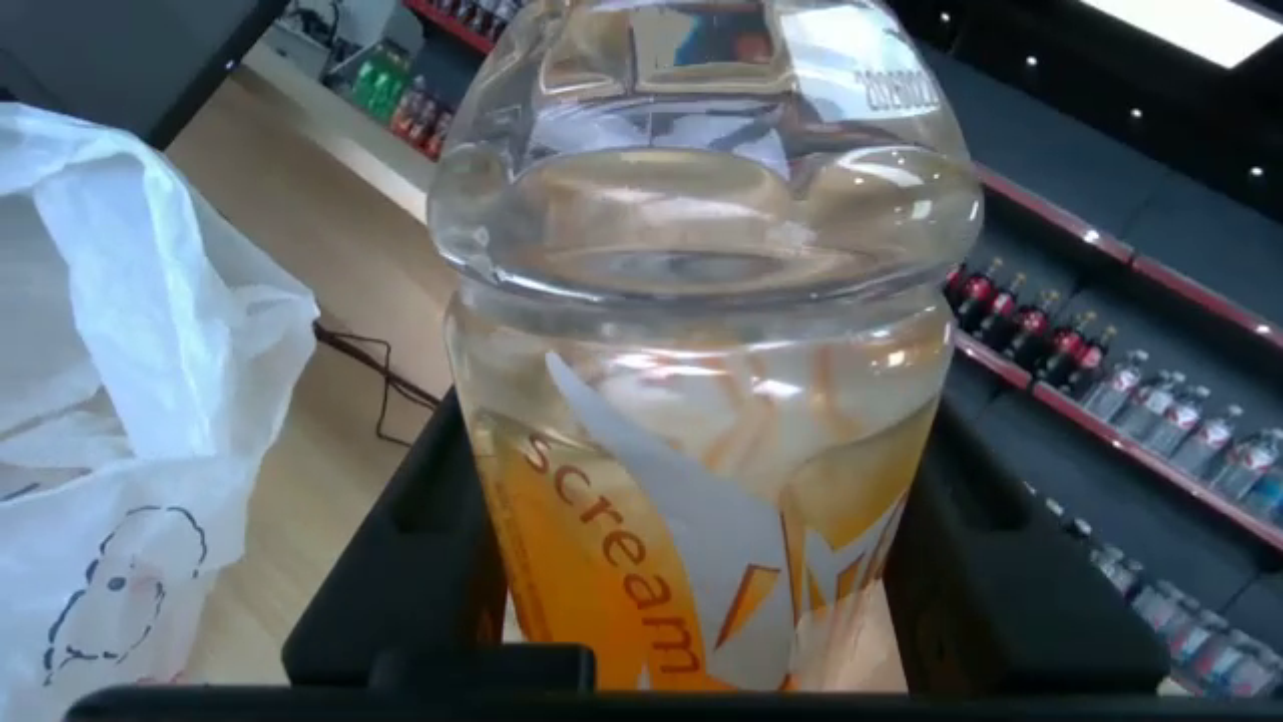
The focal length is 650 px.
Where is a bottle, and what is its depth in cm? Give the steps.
Location: (1183, 414)
Opposite edges: (1153, 450), (1205, 389)
Size in the image = √((1205 − 1153)² + (450 − 389)²) = 80 px
Actual size ≈ 18.6 cm
Distance = focal length × actual size / size in the image = 650 × 18.6 / 80 = 151.1 cm
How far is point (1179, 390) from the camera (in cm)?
147.5
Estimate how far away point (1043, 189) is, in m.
1.568
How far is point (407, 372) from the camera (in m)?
0.586
